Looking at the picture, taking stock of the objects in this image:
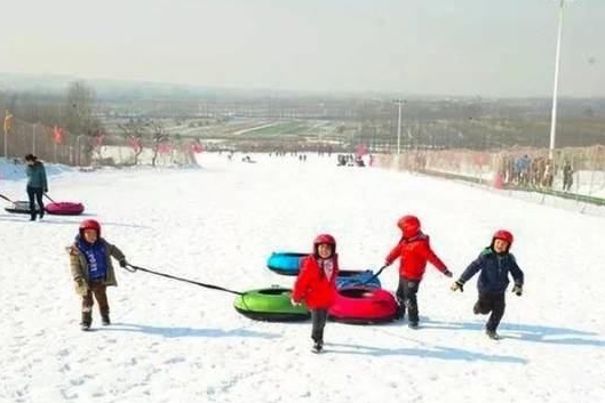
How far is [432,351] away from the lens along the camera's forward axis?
899 centimetres

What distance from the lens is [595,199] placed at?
29.5 metres

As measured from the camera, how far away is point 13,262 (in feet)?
47.3

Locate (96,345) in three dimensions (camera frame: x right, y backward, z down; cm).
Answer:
(-269, -873, 189)

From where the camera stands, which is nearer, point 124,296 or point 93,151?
point 124,296

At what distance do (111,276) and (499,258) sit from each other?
17.8 feet

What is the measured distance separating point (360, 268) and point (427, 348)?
6252mm

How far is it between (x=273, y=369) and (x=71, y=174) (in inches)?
1652

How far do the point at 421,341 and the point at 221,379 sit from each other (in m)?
3.14

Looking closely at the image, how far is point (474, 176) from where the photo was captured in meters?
53.1

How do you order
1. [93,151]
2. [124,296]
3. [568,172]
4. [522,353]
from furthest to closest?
[93,151], [568,172], [124,296], [522,353]

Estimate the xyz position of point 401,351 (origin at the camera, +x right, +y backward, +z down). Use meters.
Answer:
(1.34, -8.91, 2.02)

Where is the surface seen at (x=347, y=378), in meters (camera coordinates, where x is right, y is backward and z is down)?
(0.53, -7.80, 2.09)

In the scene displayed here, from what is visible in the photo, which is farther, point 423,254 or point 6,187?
point 6,187

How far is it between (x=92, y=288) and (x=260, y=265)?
6.22 meters

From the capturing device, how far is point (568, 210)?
100ft

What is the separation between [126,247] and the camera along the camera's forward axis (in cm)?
1702

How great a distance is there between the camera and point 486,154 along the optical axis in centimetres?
5331

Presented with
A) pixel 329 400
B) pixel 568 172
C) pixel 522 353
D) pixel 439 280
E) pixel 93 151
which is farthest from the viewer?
pixel 93 151

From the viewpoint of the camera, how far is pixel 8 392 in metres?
7.02

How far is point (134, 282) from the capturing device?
42.0 feet

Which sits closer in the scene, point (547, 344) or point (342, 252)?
point (547, 344)

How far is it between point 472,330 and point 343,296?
2.08 metres
